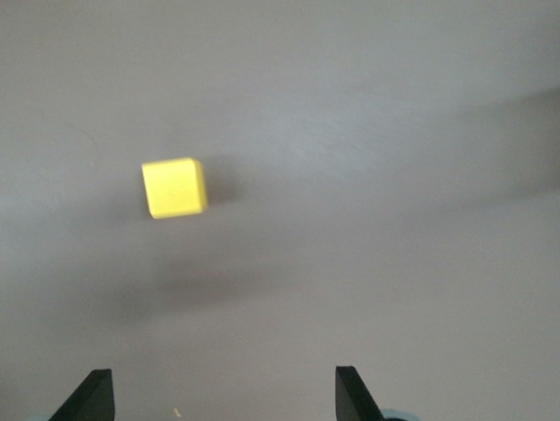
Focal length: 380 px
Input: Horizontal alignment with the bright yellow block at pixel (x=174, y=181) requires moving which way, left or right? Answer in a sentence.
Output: Measured against the claw, the bright yellow block at pixel (x=174, y=181) lies left.
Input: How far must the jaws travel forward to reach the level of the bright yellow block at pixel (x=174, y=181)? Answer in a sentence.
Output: Measured along the approach axis, the fingertips are short of the bright yellow block at pixel (x=174, y=181) by 0.19m.
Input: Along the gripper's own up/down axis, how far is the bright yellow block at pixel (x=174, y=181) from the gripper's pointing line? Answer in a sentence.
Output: From the hand camera's perspective, the bright yellow block at pixel (x=174, y=181) is offset from the gripper centerline by 0.09m up.
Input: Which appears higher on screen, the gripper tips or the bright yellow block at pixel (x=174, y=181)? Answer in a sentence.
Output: The bright yellow block at pixel (x=174, y=181) is higher in the photo.
